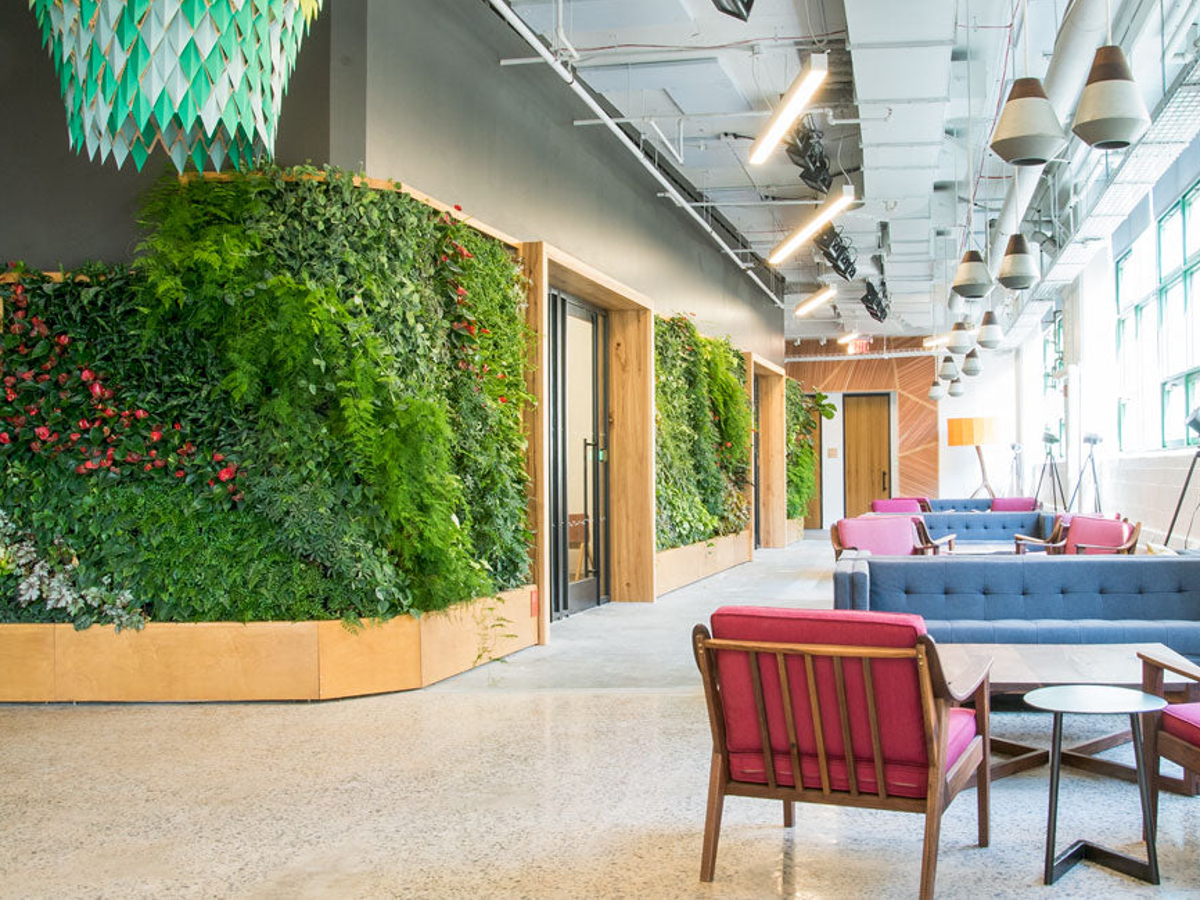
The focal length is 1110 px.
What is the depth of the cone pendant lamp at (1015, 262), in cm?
642.2
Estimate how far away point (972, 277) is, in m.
6.59
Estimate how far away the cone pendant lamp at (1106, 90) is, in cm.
379.3
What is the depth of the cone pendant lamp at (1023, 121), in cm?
413.3
